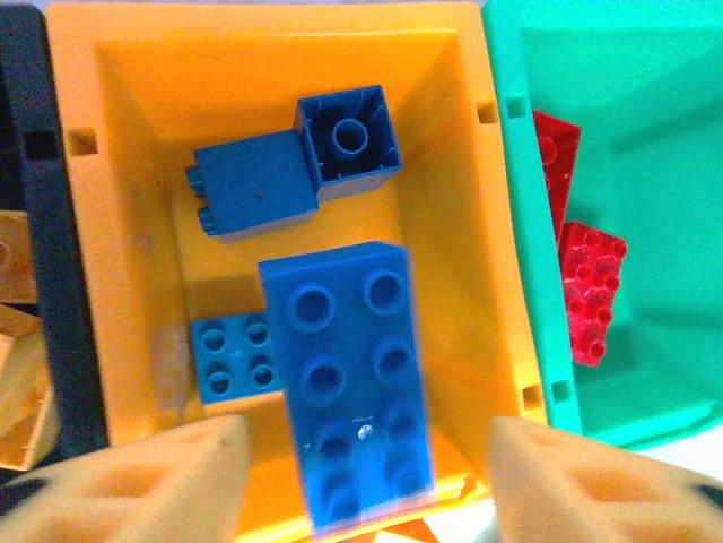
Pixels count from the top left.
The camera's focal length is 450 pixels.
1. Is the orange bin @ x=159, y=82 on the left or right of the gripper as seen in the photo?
Left
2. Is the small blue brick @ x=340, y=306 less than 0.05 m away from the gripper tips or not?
Yes
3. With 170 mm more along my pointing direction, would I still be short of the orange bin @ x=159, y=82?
No
